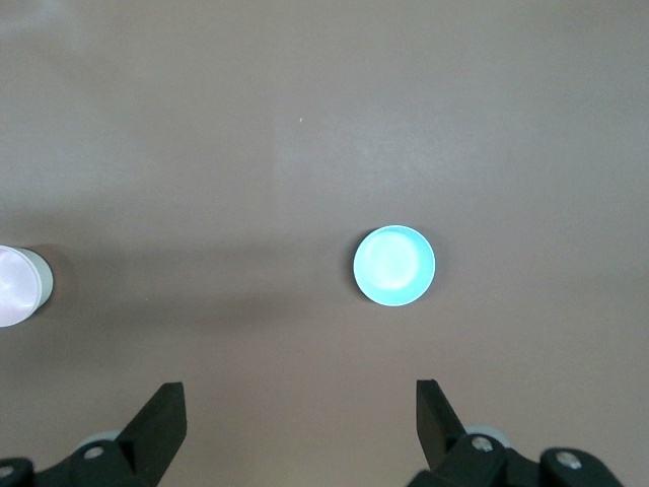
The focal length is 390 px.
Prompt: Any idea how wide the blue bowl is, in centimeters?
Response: 12.0 cm.

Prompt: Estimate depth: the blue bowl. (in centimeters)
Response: 61.3 cm.

